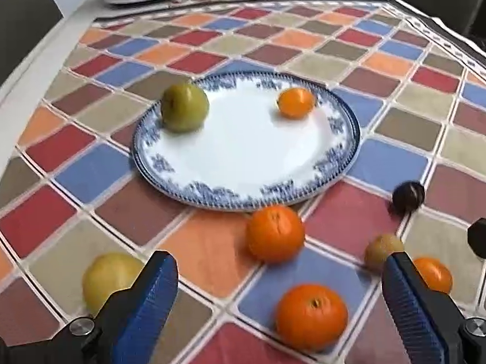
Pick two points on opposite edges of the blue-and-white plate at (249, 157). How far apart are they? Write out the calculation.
True size ≈ 21.2 cm
Edges: (133, 146), (359, 135)
Apparent size = sqrt((359 - 133)^2 + (146 - 135)^2) = 226 px
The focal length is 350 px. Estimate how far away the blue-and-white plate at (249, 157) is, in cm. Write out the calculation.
Distance from the camera = focal length * true size / apparent size = 350 * 21.2 / 226 = 32.8 cm
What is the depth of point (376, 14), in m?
0.691
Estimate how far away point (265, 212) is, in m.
0.229
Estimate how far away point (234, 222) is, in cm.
26.3
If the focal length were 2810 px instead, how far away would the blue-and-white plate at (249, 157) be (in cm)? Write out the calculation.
Distance from the camera = focal length * true size / apparent size = 2810 * 21.2 / 226 = 263.6 cm
